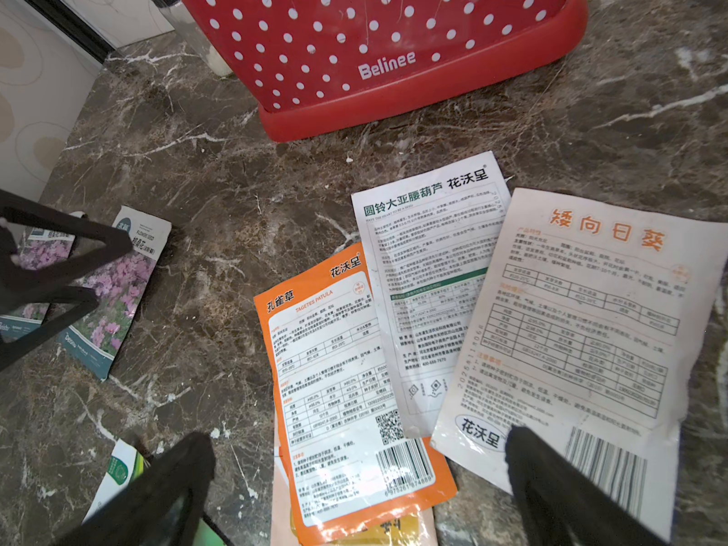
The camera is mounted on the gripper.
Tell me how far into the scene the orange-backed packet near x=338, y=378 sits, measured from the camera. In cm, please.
21.7 centimetres
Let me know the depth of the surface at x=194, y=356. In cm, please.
28.5 centimetres
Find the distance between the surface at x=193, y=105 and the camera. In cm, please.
40.5 centimetres
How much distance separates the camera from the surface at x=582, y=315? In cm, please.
18.0 centimetres
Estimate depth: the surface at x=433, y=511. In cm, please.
18.7 centimetres
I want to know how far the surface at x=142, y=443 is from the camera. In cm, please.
27.8 centimetres
